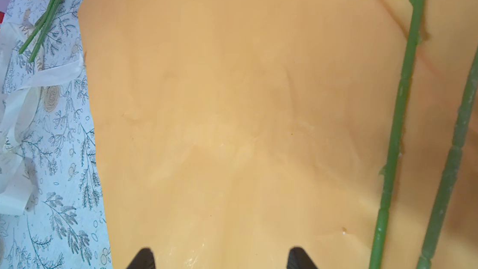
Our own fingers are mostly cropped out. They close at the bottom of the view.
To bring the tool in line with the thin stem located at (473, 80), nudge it right.
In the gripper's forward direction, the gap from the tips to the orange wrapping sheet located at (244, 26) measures 7 inches.
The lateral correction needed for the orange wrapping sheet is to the right.
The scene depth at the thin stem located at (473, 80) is 6 inches.
